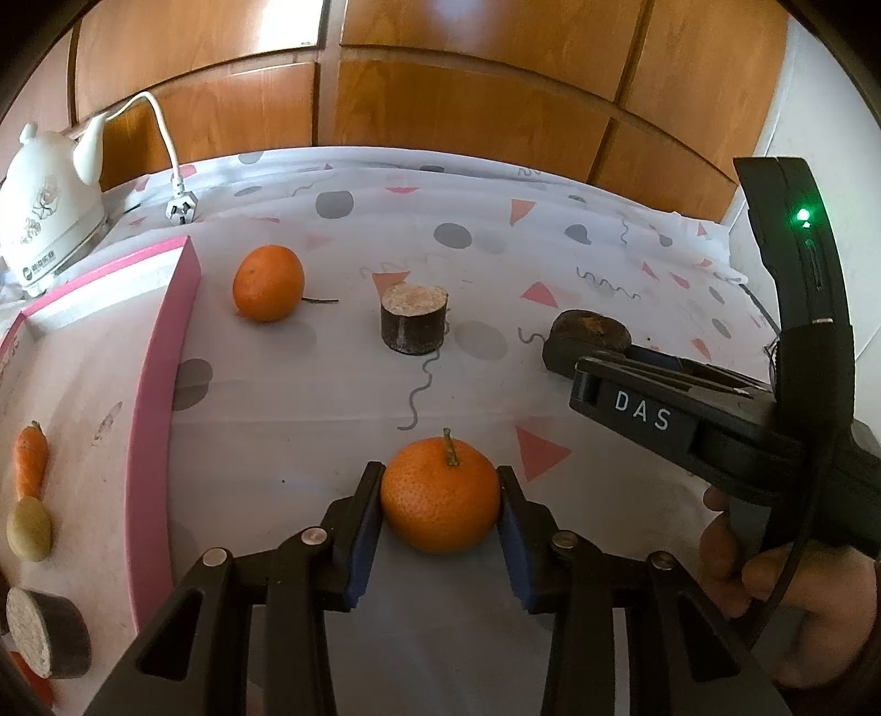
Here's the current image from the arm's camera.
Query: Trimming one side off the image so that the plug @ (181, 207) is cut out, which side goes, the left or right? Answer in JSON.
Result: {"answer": "left"}
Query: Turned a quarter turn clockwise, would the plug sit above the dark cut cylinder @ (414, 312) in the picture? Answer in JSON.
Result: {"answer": "yes"}
